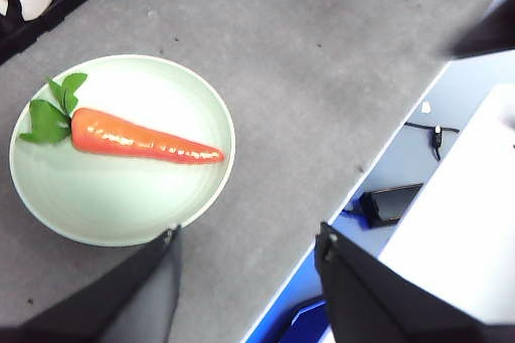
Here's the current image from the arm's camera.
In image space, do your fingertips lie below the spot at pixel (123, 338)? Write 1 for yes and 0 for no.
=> 0
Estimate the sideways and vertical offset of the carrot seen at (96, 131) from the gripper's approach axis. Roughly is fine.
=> Left by 0.14 m; down by 0.06 m
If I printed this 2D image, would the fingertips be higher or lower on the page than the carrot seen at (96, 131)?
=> Lower
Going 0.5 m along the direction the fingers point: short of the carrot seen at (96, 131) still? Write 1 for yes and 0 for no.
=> 0
